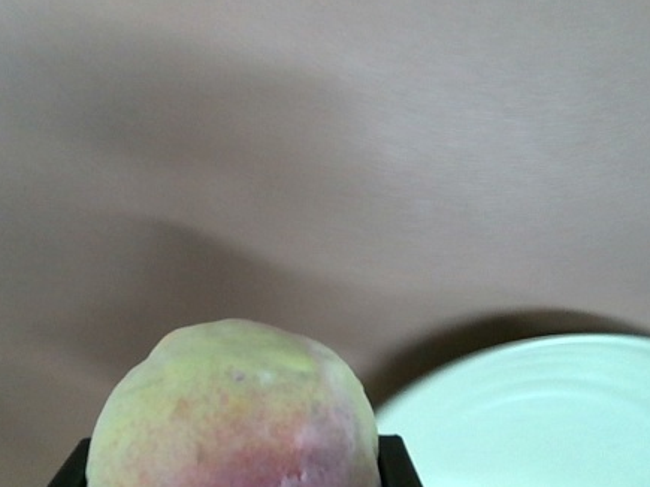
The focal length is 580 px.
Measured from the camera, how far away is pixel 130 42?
222 mm

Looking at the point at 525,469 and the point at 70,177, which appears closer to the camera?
the point at 70,177

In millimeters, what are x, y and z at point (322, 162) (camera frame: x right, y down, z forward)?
(-2, -33, 234)

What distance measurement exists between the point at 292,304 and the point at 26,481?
15.6cm

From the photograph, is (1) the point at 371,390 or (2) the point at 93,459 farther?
(1) the point at 371,390

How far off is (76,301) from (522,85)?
0.669 ft

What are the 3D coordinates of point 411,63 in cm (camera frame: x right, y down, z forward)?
(3.3, -7.0, 22.8)

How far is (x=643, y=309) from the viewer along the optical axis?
0.823 feet

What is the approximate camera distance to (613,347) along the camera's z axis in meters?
0.240

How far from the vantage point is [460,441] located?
10.02 inches

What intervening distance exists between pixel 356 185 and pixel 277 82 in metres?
0.052

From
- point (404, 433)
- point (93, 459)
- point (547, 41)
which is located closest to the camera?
point (93, 459)

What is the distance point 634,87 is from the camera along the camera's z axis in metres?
0.232

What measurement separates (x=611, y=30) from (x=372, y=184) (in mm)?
106

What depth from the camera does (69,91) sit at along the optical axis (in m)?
0.226

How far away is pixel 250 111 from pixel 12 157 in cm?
10.1

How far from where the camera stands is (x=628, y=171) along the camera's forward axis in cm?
23.9

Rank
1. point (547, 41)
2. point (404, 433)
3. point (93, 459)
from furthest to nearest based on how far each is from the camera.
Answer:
point (404, 433) → point (547, 41) → point (93, 459)

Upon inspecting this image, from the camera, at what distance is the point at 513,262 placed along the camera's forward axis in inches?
9.63

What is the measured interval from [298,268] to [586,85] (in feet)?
0.439

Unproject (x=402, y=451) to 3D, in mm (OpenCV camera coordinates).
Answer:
(19, 52, 144)

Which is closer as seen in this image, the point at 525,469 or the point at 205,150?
the point at 205,150

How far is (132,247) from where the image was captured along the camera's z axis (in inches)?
9.44
